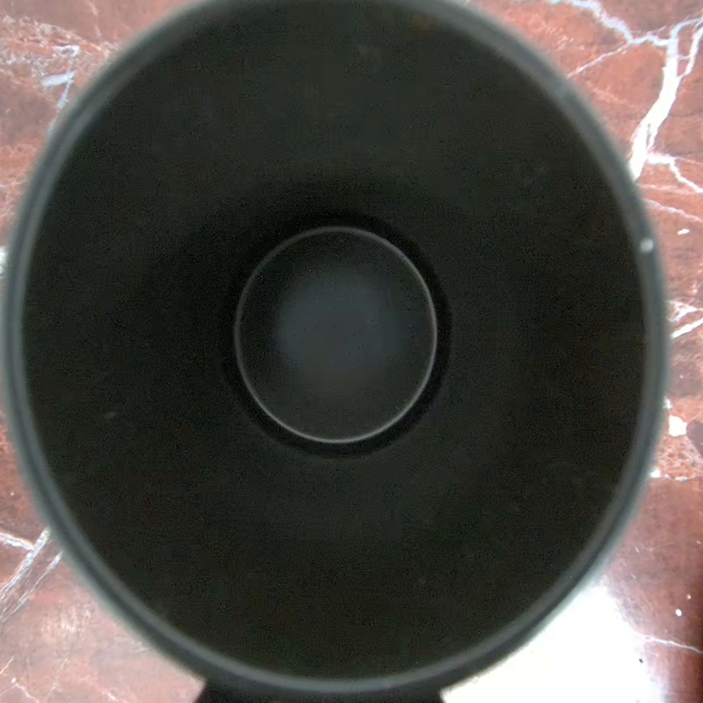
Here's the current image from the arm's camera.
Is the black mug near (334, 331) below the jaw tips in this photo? No.
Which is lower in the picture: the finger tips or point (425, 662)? Point (425, 662).
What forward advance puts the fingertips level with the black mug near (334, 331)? 6.4 centimeters.
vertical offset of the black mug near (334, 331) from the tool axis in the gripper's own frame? Up 2.9 centimeters.
